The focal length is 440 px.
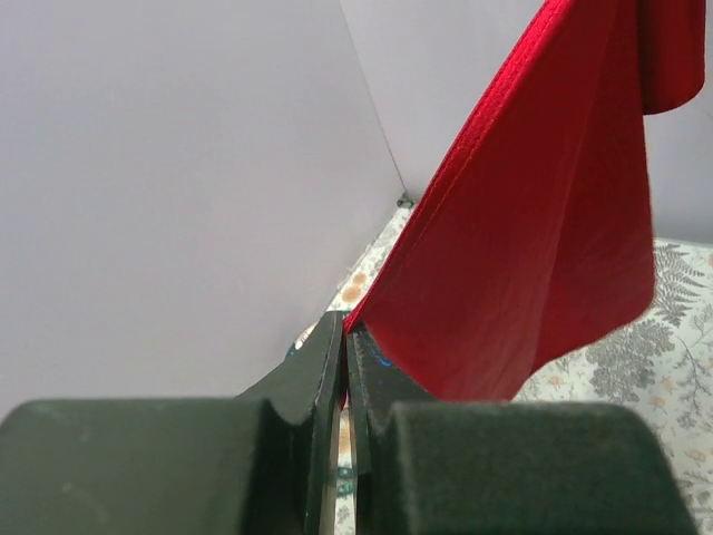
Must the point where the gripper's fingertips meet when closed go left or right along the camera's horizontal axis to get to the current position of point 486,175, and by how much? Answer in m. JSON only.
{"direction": "right", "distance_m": 0.048}

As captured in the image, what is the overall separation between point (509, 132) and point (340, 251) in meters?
0.751

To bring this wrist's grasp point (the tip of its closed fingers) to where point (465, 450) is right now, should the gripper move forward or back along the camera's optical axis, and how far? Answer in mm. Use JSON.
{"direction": "back", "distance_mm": 119}

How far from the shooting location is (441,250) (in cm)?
15.3

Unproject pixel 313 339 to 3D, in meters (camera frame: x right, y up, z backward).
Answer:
(-0.009, -0.018, -0.115)

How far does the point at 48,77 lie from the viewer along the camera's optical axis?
1.535 feet

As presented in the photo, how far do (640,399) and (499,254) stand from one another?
0.526 meters

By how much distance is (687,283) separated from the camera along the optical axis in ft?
2.053

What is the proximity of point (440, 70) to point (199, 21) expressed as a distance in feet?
1.288

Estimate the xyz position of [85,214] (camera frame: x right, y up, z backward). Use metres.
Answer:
(-0.315, 0.068, -0.519)

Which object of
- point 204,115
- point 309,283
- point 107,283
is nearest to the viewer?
point 107,283

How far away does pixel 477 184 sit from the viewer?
0.477 ft

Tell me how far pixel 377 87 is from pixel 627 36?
29.96 inches

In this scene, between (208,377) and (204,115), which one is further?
(208,377)

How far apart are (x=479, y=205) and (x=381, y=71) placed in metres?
0.748

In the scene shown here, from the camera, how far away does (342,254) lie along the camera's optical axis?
898 millimetres

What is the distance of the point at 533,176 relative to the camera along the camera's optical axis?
0.152 m

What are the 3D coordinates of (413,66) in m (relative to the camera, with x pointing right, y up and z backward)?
(0.116, 0.360, -0.763)

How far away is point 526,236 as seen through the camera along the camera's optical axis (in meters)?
0.161

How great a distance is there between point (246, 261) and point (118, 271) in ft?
0.667

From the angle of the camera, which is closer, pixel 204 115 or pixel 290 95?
pixel 204 115

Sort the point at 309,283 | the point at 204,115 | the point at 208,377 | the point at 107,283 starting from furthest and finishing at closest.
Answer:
the point at 309,283
the point at 208,377
the point at 204,115
the point at 107,283

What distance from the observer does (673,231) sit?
2.349 feet

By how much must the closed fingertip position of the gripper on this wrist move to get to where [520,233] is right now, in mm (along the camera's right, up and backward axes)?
(65, 32, -11)

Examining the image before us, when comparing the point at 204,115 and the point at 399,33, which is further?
the point at 399,33

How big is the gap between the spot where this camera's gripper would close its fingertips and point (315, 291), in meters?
0.709

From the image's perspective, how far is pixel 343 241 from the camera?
89.1cm
